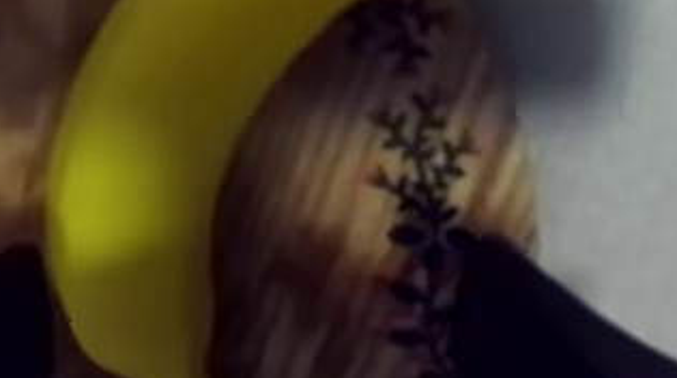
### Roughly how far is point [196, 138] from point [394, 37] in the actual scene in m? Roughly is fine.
0.05

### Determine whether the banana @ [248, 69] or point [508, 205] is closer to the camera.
banana @ [248, 69]

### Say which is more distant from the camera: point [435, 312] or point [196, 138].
point [435, 312]

